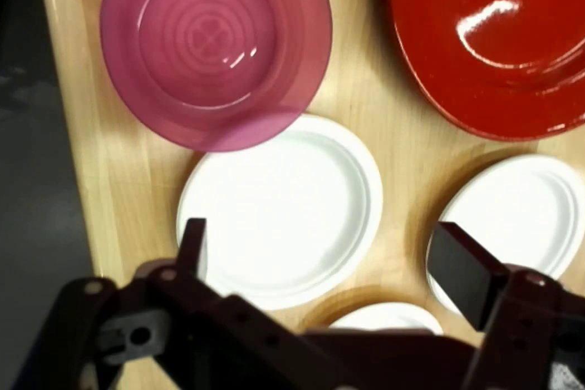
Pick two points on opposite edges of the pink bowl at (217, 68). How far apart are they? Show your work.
Real span: about 12.1 cm
Edges: (107, 70), (325, 70)
Apparent span = 325 - 107 = 218 px
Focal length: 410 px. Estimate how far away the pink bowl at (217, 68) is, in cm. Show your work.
Distance = focal length * real span / apparent span = 410 * 12.1 / 218 = 22.8 cm
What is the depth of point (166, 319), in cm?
10.8
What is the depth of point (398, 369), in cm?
8.4
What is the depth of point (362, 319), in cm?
34.7
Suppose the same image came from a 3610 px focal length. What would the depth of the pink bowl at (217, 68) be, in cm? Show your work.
Distance = focal length * real span / apparent span = 3610 * 12.1 / 218 = 200.4 cm
